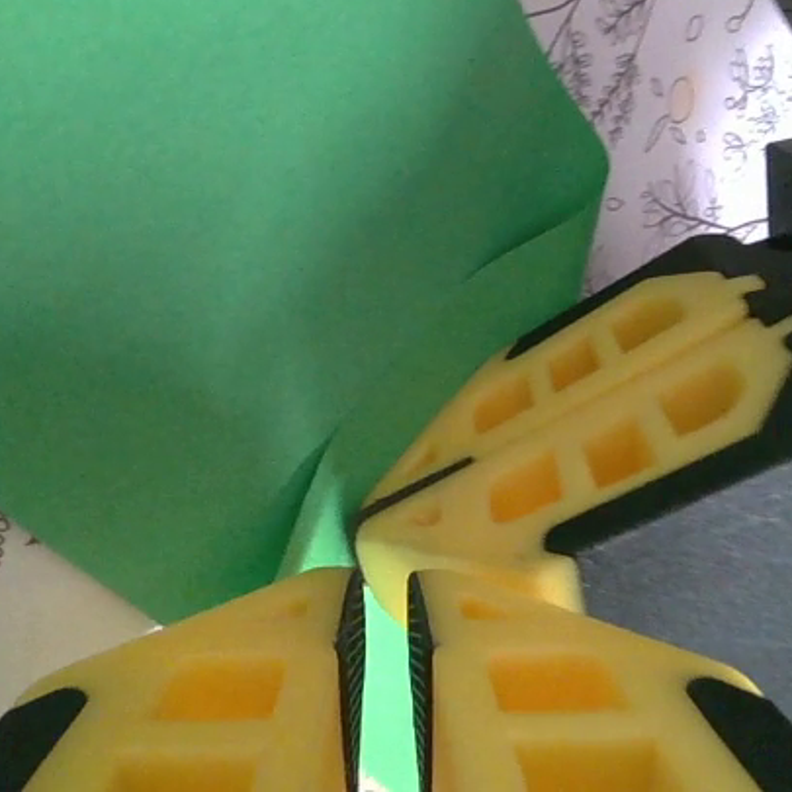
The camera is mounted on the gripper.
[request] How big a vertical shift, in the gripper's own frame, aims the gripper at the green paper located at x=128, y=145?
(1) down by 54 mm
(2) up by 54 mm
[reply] 2
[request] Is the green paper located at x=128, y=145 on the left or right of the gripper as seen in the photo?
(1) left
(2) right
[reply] 1
